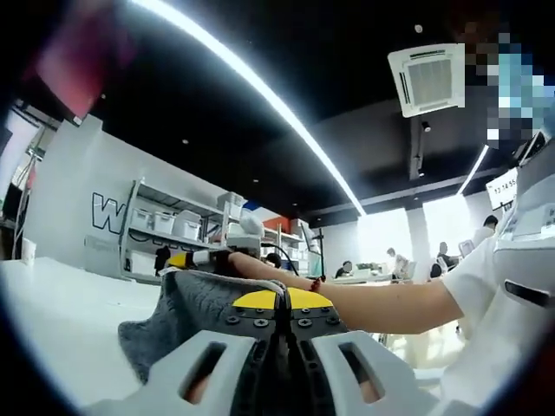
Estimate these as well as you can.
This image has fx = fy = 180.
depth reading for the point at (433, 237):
4.26 m
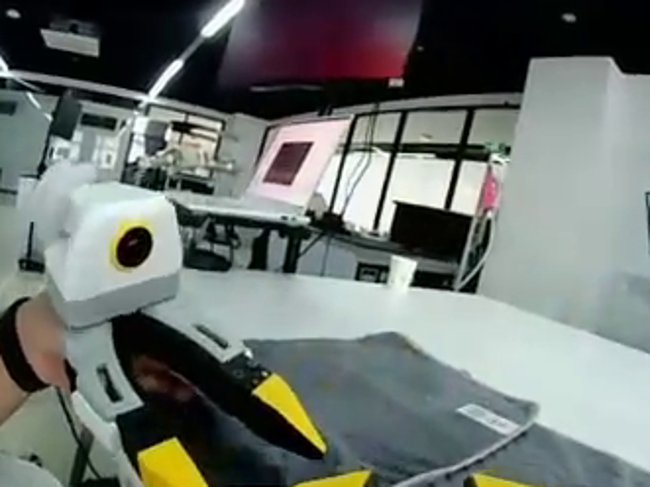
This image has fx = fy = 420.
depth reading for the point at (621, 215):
2.32 m
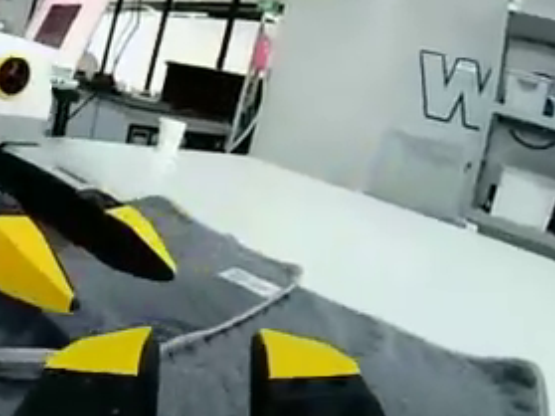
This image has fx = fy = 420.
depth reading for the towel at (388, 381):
0.28 m
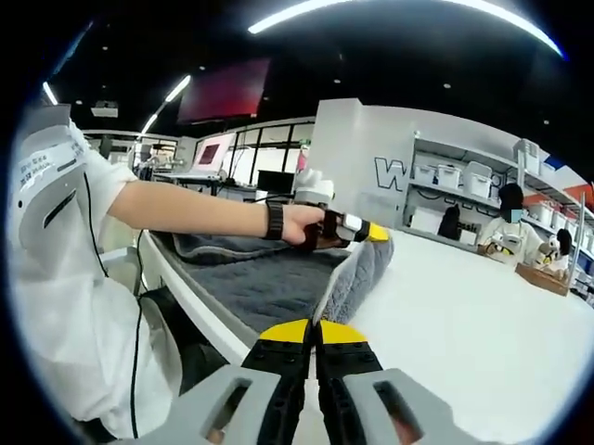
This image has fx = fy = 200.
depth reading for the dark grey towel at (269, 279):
0.24 m
